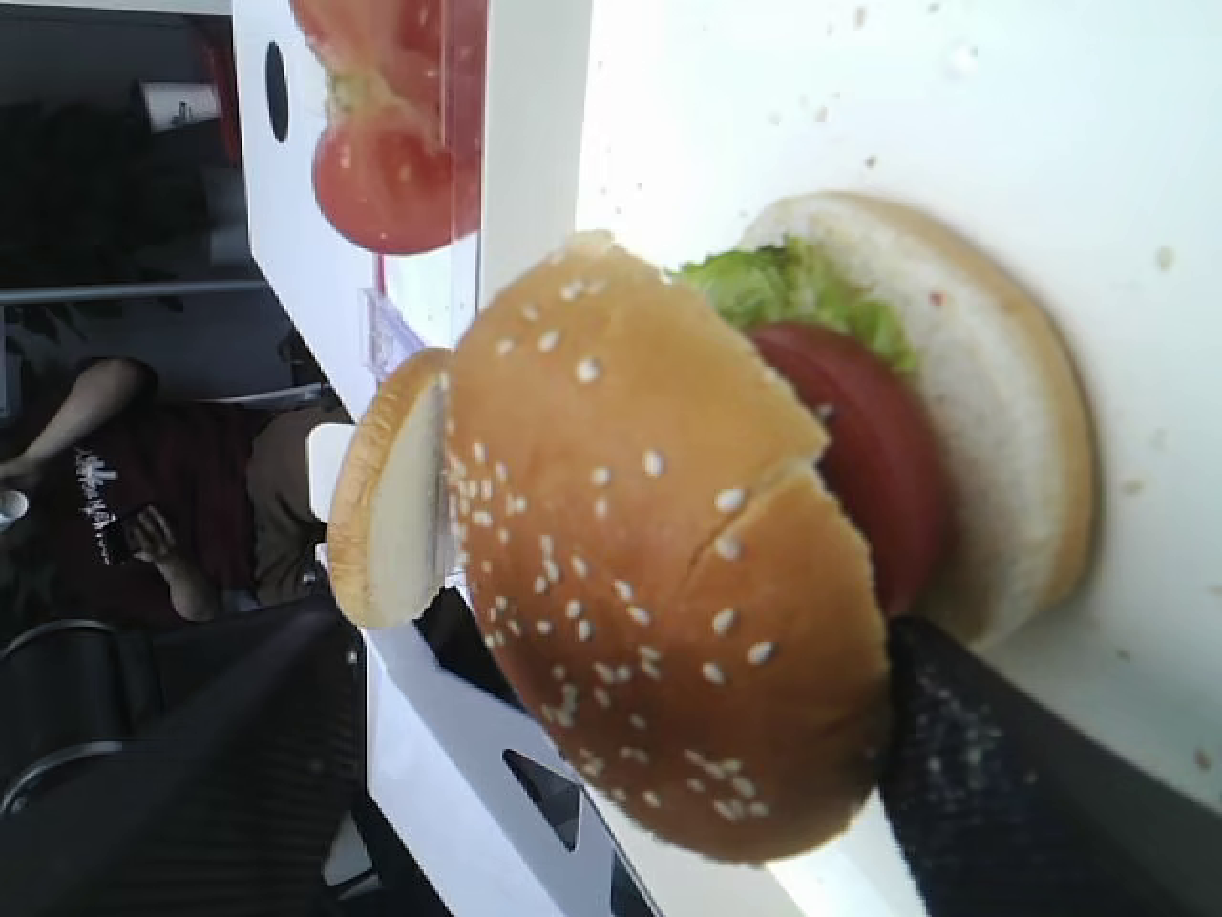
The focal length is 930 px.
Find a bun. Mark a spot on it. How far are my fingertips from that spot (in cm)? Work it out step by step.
Where the fingertips would meet: at (614, 687), depth ≈ 11.9 cm
Bun: at (669, 572), depth ≈ 10.3 cm
Forward = object depth - fingertip depth = 10.3 - 11.9 = -1.6 cm
Right of the fingertips ≈ 0.6 cm
Down from the fingertips ≈ -1.7 cm
Total distance = √(forward² + right² + down²) = √((-1.6)² + 0.6² + (-1.7)²) = 2.4 cm
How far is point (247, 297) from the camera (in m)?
3.181
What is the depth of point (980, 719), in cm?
9.0
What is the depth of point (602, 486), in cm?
10.8
